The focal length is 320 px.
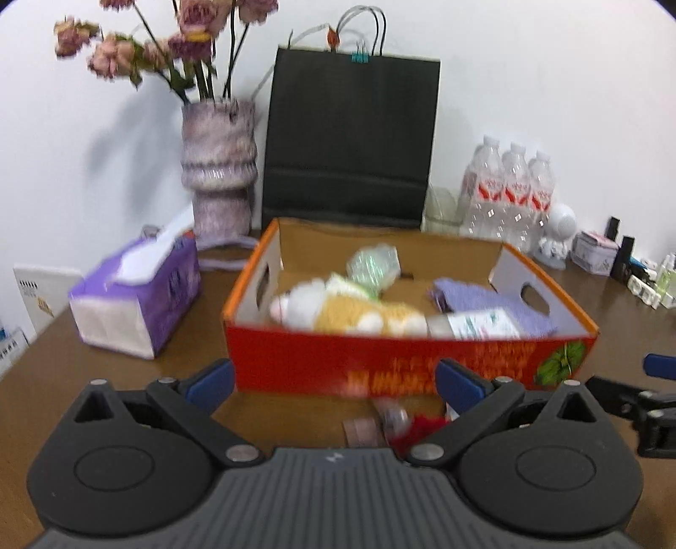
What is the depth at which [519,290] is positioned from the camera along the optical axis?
371mm

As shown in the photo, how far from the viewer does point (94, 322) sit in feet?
0.776

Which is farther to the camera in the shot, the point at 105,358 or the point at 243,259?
the point at 243,259

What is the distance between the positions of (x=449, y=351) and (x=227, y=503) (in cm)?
19.9

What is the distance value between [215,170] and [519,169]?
55.0cm

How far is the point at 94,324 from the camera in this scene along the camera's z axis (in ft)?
0.780

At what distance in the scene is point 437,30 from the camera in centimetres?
42.6

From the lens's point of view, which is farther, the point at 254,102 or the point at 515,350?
the point at 254,102

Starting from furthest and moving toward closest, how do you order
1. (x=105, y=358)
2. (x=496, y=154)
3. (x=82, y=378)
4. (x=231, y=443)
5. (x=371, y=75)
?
(x=496, y=154) → (x=371, y=75) → (x=105, y=358) → (x=82, y=378) → (x=231, y=443)

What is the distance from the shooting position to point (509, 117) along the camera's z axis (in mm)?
498

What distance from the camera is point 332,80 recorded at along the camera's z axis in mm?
405

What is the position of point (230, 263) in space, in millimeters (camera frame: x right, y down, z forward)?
(-148, -28, 429)

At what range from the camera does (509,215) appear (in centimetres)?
54.7

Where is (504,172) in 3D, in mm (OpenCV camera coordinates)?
(321, -212, 516)

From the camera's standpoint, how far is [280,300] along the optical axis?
11.19 inches

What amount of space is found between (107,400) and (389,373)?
19.2cm

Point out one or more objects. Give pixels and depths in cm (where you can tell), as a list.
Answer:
- purple tissue box (135, 296): 22.6 cm
- purple cloth (486, 297): 35.6 cm
- white bottle (478, 322): 25.9 cm
- red cloth (418, 428)
- plush toy (338, 311): 23.3 cm
- black paper bag (349, 139): 44.0 cm

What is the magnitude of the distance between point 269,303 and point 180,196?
0.404m
